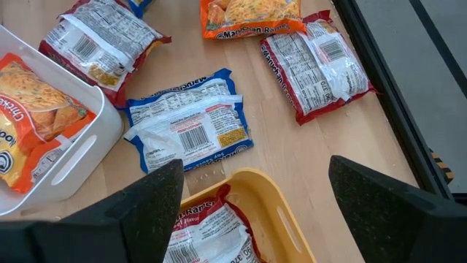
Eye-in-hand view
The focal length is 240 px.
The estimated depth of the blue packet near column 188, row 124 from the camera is 27.5 centimeters.
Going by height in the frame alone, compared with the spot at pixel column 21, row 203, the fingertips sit higher.
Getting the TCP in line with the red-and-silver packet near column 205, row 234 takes 3.7 centimeters left and 12.2 centimeters down.
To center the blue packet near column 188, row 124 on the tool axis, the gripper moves 6.2 centimeters left and 3.4 centimeters down.
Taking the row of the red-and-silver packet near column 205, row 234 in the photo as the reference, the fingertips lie above it.
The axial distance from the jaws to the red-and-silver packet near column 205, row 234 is 8.7 centimeters.
